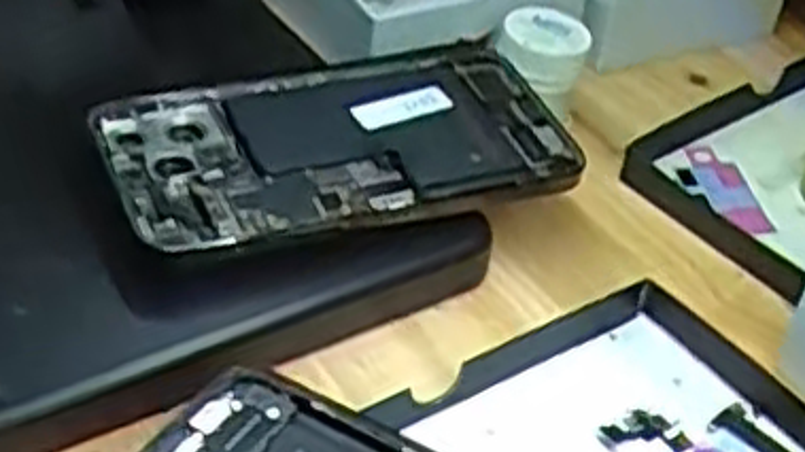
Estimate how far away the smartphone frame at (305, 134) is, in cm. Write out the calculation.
Edge pixels: (114, 188), (555, 116)
Actual size ≈ 15.4 cm
Apparent size = √((555 - 114)² + (188 - 116)²) = 447 px
Focal length ≈ 1260 px
Distance from the camera = focal length × actual size / apparent size = 1260 × 15.4 / 447 = 43.4 cm
